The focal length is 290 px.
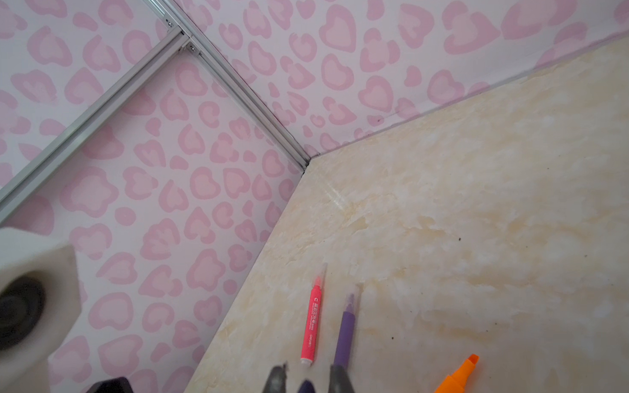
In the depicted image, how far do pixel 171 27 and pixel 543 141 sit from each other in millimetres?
708

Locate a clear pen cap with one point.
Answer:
[321,273]

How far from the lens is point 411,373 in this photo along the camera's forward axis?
0.260m

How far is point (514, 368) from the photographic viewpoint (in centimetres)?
21.4

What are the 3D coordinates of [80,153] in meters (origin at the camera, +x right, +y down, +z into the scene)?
(-0.434, -0.072, 0.522)

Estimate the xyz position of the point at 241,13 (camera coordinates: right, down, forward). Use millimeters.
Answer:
(-147, -337, 591)

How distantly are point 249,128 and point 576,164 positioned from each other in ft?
2.109

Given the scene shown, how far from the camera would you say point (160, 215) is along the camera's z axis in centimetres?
59.2

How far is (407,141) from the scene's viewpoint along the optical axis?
1.678 ft

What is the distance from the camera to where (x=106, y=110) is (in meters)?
0.527

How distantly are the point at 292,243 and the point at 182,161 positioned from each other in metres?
0.309

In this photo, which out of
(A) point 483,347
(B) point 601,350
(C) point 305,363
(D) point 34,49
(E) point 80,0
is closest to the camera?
(B) point 601,350

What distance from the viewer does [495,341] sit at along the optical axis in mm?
233

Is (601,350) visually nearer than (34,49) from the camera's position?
Yes

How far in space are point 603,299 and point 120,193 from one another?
689 mm

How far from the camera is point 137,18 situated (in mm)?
614

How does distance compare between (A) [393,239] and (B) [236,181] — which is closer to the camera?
(A) [393,239]

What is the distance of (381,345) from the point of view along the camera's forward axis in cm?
29.7
